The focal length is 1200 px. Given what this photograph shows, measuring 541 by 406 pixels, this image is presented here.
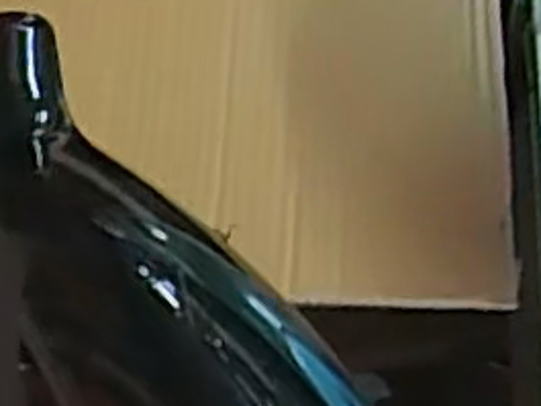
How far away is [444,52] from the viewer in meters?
0.654

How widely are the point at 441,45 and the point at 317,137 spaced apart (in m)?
0.083

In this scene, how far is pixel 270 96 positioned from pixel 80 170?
0.359 metres

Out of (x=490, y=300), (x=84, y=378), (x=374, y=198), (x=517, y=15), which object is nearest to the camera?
(x=84, y=378)

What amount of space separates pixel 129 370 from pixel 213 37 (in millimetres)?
407

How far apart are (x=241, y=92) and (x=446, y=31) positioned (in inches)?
4.48

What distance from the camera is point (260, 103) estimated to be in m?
0.655

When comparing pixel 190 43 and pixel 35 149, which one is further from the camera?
pixel 190 43

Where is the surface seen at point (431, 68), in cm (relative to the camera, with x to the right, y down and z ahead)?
(8.5, -7.1, 65.1)

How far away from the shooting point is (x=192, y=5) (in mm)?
668

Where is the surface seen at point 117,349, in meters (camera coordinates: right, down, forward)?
(-0.036, 0.035, 0.282)

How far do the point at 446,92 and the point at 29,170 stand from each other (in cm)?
37.5

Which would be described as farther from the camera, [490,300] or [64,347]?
[490,300]

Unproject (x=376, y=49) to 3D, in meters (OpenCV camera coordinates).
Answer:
(0.057, -0.082, 0.657)

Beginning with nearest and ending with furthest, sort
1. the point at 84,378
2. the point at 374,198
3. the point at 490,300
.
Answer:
1. the point at 84,378
2. the point at 490,300
3. the point at 374,198

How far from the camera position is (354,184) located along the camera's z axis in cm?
62.8

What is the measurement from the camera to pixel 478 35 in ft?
2.152

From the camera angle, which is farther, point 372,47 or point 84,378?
point 372,47

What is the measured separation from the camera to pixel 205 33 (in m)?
0.664

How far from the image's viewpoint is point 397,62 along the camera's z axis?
653 mm

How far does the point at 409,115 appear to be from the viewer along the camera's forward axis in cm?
64.0

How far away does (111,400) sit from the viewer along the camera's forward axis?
0.272 metres
